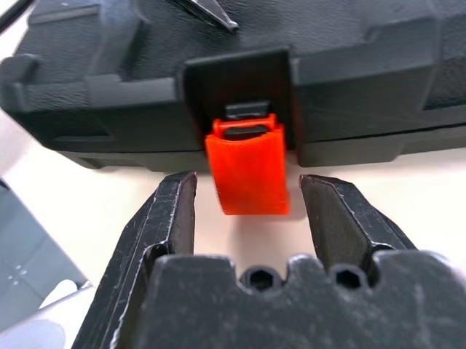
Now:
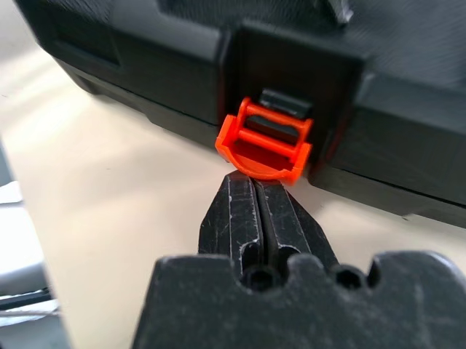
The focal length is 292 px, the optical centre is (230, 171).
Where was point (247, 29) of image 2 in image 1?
[192, 66]
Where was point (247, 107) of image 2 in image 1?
[219, 126]
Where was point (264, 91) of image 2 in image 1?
[228, 108]
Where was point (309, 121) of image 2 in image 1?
[272, 115]
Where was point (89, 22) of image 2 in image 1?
[75, 112]
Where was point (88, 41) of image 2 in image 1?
[79, 126]
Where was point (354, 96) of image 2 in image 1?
[292, 80]
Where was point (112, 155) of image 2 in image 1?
[131, 211]
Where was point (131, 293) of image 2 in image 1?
hidden
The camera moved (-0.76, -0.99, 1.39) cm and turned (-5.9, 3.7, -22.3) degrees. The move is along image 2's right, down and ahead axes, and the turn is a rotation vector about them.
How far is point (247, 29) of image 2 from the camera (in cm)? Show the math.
Same point in image 1: (192, 66)
Lens distortion: small
Without the rotation = (192, 66) rotated by (5.9, -3.7, 22.3) degrees = (222, 20)
Shift in x = 222 - 247 = -25 px
Pixels from centre = 222 - 230 = -8 px
Depth = (focal length · move right - pixels from centre · move ahead) / shift = (292 · (-0.76) - (-8) · 1.39) / (-25) = (-221.92 - (-11.12)) / (-25) = -210.8 / (-25) = 8.4 cm
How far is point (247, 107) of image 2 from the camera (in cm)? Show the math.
Same point in image 1: (219, 126)
Lens distortion: small
Without the rotation = (219, 126) rotated by (5.9, -3.7, 22.3) degrees = (224, 91)
Shift in x = 224 - 247 = -23 px
Pixels from centre = 224 - 230 = -6 px
Depth = (focal length · move right - pixels from centre · move ahead) / shift = (292 · (-0.76) - (-6) · 1.39) / (-23) = (-221.92 - (-8.34)) / (-23) = -213.58 / (-23) = 9.3 cm
